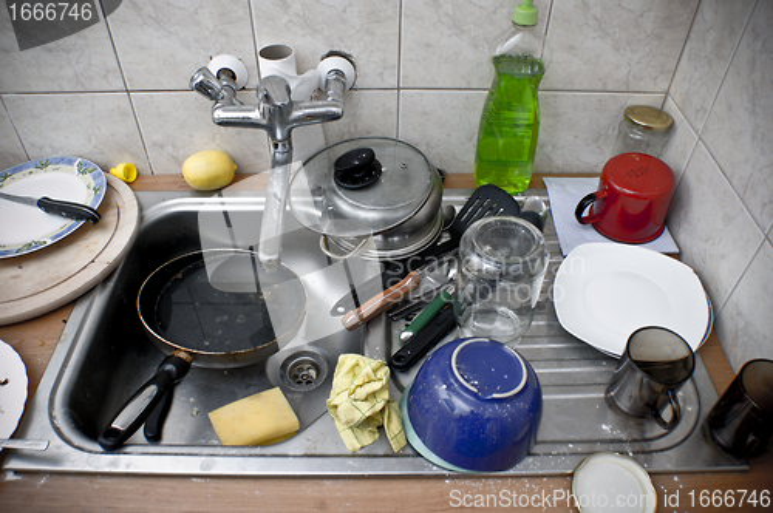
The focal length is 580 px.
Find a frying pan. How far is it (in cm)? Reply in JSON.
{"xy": [209, 323], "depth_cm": 82.4}
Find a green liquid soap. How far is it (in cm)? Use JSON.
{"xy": [509, 124], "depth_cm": 84.5}
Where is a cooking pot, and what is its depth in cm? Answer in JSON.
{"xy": [370, 198], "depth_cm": 77.6}
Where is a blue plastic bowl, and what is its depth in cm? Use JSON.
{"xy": [473, 407], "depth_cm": 56.7}
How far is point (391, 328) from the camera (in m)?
0.752
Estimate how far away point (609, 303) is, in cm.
75.3
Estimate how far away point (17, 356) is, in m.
0.696
